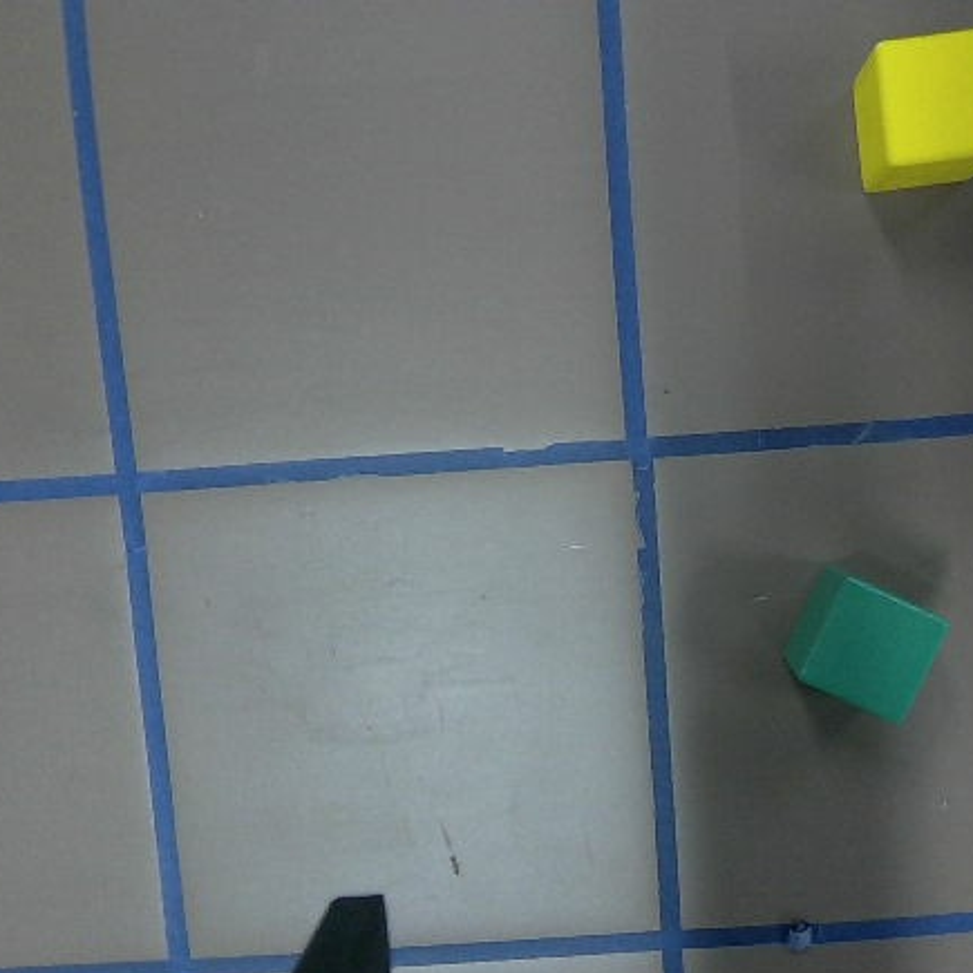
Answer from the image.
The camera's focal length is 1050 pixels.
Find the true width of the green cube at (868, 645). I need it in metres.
0.061 m.
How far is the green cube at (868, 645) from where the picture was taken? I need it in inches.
17.3 in.
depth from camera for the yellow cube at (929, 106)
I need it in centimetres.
41.3 cm.
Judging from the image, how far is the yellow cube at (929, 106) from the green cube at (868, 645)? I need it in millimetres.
218 mm.
